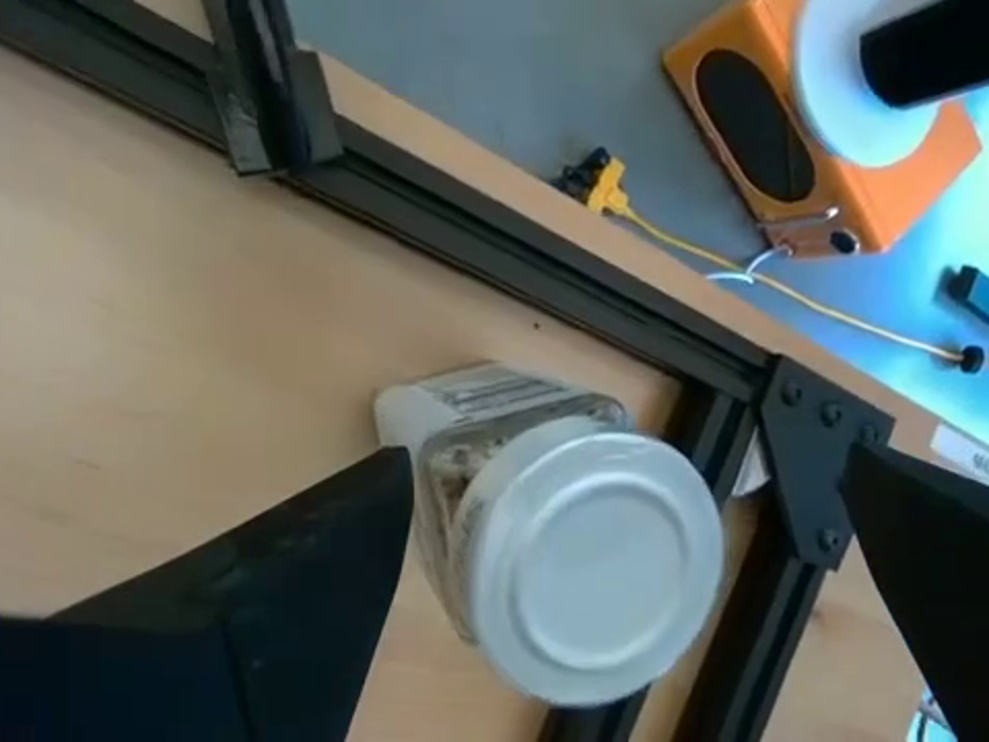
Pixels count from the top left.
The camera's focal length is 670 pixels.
- Which way is the white jar from the fingertips, left or right, and how far? Answer in a sentence.
- The side offset from the fingertips to the white jar works out to 0.9 cm to the left.
- Measure how far the white jar sits above or below the gripper's centerline in the wrist view. Answer in a sentence.
- In the end effector frame, the vertical misalignment between the approach axis and the white jar is 0.5 cm down.
